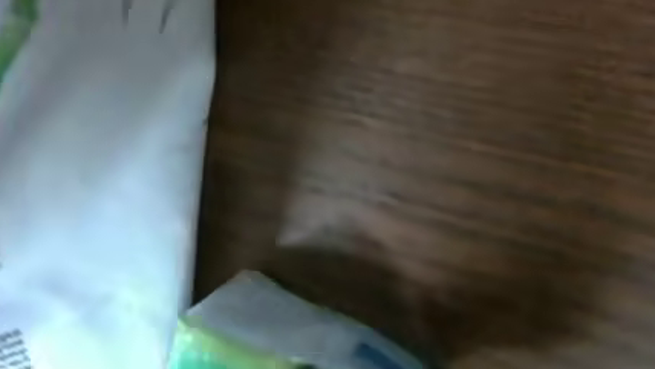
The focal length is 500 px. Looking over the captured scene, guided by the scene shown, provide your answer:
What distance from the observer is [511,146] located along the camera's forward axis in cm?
8.7

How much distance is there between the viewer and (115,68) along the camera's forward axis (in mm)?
88

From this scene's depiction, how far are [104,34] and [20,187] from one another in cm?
3.0

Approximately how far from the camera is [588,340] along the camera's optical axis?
87 mm

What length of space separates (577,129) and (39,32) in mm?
85

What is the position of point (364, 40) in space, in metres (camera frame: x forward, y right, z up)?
(0.097, 0.008, 0.028)

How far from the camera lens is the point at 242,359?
9.3 centimetres

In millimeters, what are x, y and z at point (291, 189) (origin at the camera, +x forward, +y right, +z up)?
(115, -8, -1)

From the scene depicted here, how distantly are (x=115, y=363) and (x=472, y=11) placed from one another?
0.339ft

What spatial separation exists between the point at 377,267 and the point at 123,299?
0.05 m

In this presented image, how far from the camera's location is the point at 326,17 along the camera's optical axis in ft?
0.33

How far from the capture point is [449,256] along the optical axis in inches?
3.86

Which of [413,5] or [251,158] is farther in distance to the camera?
[251,158]

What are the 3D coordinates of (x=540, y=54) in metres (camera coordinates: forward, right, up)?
(0.081, 0.036, 0.022)

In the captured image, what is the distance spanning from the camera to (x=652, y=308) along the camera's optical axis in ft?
0.26

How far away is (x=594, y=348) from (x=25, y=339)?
0.361 ft

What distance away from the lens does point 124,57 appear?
0.09 meters

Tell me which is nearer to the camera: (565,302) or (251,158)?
(565,302)

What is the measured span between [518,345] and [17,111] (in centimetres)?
9.7

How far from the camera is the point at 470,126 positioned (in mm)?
90

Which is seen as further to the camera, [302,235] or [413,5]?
[302,235]
